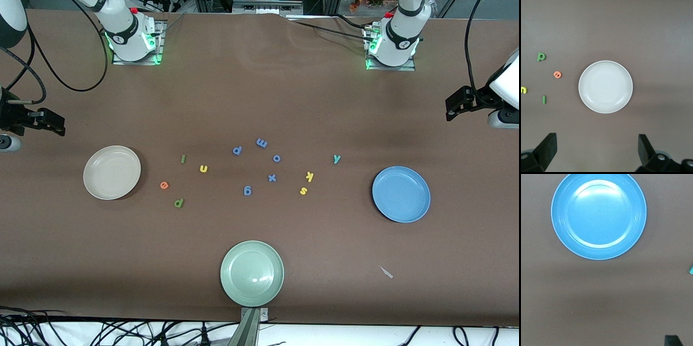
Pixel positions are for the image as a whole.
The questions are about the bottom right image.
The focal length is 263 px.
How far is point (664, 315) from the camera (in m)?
0.59
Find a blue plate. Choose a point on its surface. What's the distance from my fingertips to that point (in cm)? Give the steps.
Where the fingertips would meet: at (587, 341), depth ≈ 16.4 cm
Blue plate: at (568, 235), depth ≈ 56.0 cm
Forward = object depth - fingertip depth = 56.0 - 16.4 = 39.6 cm
Right of the fingertips ≈ -6.7 cm
Down from the fingertips ≈ -7.5 cm
Total distance = √(forward² + right² + down²) = √(39.6² + (-6.7)² + (-7.5)²) = 40.9 cm
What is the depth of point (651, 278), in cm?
58.2
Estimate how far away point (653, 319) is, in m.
0.59
